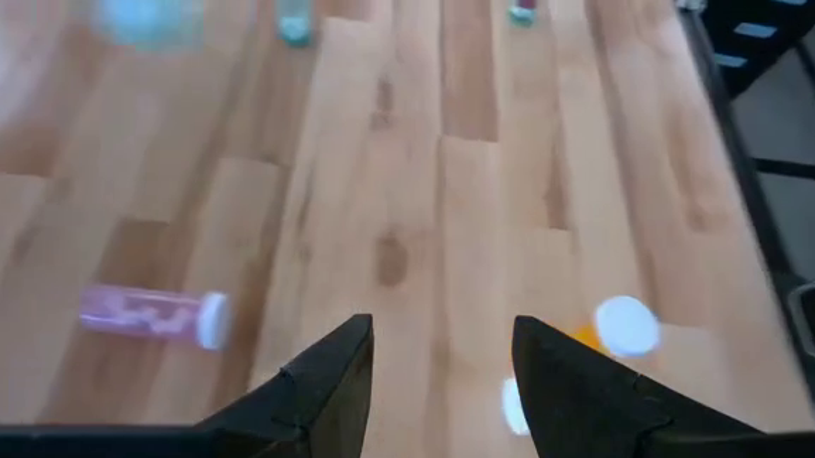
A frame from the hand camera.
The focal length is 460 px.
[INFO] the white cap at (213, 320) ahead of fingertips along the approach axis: 0.092 metres.
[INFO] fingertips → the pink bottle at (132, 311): 0.186 metres.
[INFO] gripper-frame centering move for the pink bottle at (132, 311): Left by 0.147 metres and down by 0.046 metres.
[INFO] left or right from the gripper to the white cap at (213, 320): Left.
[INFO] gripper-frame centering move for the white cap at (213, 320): Left by 0.101 metres and down by 0.044 metres.
